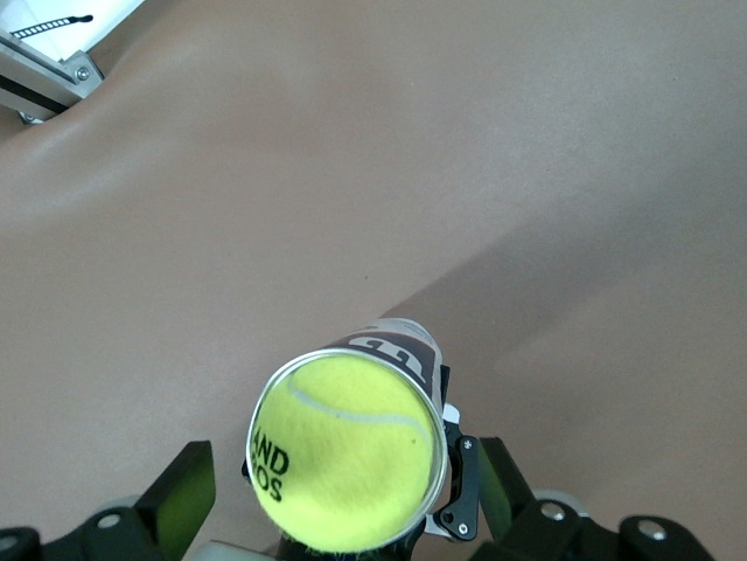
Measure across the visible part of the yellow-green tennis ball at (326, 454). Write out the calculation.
True size ≈ 6.4 cm
Edge pixels: (250, 454), (432, 454)
Apparent size = 432 - 250 = 182 px
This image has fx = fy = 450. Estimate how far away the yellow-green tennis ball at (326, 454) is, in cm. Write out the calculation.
Distance = focal length × true size / apparent size = 450 × 6.4 / 182 = 15.8 cm
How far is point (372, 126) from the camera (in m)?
0.371
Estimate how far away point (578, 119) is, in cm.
35.8
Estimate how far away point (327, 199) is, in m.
0.375
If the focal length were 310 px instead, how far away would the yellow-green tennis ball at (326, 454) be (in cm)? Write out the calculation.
Distance = focal length × true size / apparent size = 310 × 6.4 / 182 = 10.9 cm
